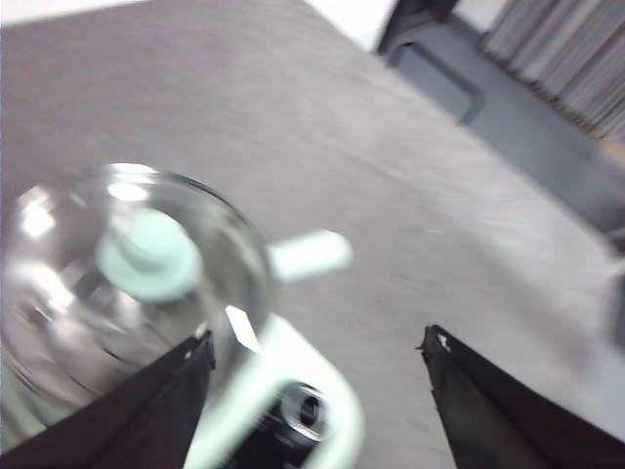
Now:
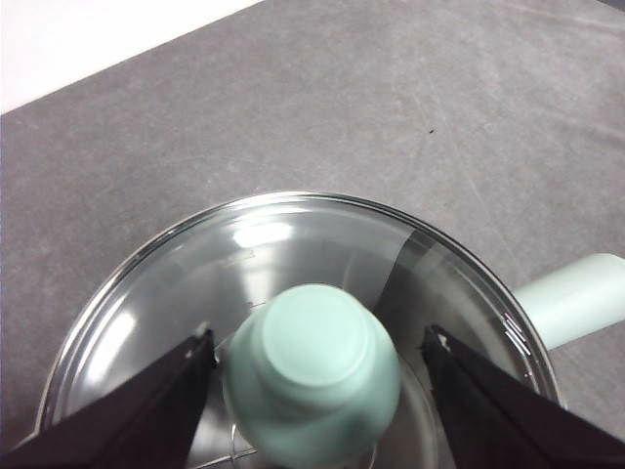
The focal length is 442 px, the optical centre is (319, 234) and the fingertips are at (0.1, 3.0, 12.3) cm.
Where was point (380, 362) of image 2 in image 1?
[186, 254]
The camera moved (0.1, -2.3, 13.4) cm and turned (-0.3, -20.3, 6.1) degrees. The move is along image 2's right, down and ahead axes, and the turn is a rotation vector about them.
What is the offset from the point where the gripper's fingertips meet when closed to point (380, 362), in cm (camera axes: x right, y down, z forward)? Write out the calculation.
Match in image 1: (186, 254)
Lens distortion: small
Without the rotation = (186, 254) rotated by (0.3, 20.3, -6.1) degrees = (349, 256)
Parallax in y = 256 - 362 = -106 px
Pixels from centre = 256 - 234 = 22 px
Depth = (focal length * move down - pixels from centre * move ahead) / parallax = (442 * (-2.3) - 22 * 13.4) / (-106) = (-1016.6 - 294.8) / (-106) = -1311.4 / (-106) = 12.4 cm
Right of the camera = (x - centre x) * depth / focal length = (380 - 319) * 12.4 / 442 = 1.7 cm
Down from the camera = (y - centre y) * depth / focal length = (362 - 234) * 12.4 / 442 = 3.6 cm
Offset = (right, down, depth) - fingertips = (1.7, 3.6, 12.4) - (0.1, 3.0, 12.3) = (1.6, 0.6, 0.1) cm
Would closing now pinch that exact spot? yes
